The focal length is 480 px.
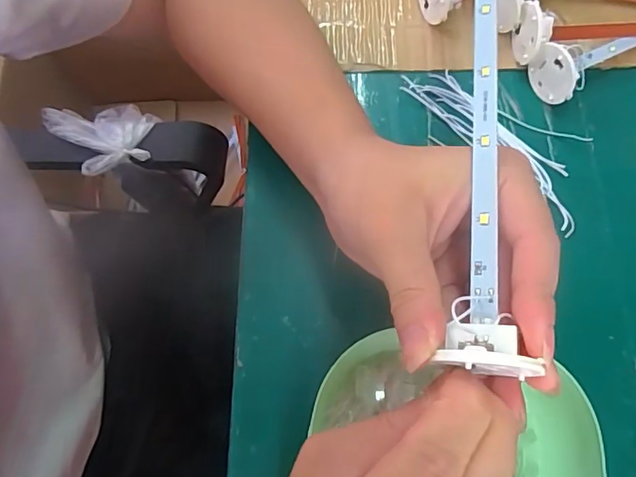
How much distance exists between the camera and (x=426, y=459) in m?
0.132

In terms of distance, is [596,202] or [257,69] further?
[596,202]

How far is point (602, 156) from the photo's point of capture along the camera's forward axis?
307 millimetres

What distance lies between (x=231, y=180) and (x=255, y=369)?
846 mm

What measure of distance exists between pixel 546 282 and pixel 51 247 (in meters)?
0.291

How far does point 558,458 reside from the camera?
0.804 feet

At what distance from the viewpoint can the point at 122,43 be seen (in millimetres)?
915

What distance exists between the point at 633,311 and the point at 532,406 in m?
0.087

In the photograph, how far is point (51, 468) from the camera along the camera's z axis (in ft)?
1.062

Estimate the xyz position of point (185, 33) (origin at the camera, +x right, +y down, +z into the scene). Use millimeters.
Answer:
(-75, -116, 278)

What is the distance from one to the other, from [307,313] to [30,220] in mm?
171

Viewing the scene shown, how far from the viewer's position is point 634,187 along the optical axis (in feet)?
0.984

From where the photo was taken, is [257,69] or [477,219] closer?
[477,219]

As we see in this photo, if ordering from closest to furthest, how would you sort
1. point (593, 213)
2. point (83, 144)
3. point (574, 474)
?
point (574, 474) → point (593, 213) → point (83, 144)

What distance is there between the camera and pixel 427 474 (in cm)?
13.0

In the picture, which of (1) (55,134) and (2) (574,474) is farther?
(1) (55,134)

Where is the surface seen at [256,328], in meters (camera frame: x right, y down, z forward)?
(-0.036, 0.053, 0.288)

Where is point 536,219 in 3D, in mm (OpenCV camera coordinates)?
(79, -7, 171)

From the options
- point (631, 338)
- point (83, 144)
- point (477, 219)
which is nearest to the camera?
point (477, 219)

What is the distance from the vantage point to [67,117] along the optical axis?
0.505 meters

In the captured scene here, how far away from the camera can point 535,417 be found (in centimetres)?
25.6

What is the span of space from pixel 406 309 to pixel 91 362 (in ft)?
0.990
